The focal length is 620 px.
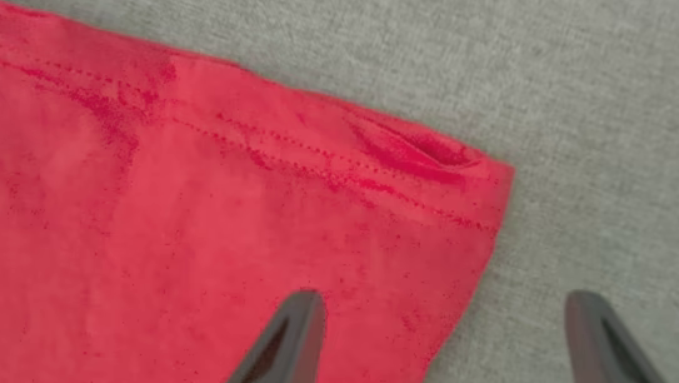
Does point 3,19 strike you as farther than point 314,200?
Yes

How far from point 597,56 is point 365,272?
0.09 m

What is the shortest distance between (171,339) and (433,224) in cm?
7.5

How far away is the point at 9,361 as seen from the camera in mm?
173

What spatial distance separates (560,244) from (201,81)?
106 millimetres

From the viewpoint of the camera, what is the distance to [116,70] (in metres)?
0.18

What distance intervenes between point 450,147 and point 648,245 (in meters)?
0.06

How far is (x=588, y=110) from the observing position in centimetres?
16.2

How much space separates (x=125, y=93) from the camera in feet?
0.60

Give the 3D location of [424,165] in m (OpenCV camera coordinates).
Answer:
(0.022, -0.007, 0.162)

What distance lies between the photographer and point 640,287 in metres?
0.15

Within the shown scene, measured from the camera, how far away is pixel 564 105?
0.16 m

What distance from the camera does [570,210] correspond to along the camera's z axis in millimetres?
155

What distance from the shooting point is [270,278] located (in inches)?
6.48

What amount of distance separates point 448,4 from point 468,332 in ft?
0.30

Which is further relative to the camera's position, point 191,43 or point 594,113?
point 191,43

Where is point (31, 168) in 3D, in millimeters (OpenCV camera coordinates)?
(-84, -6, 184)

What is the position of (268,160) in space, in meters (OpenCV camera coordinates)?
(-0.019, -0.008, 0.171)

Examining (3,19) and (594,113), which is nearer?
(594,113)

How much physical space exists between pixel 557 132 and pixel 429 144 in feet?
0.12

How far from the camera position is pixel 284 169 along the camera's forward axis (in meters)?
0.17
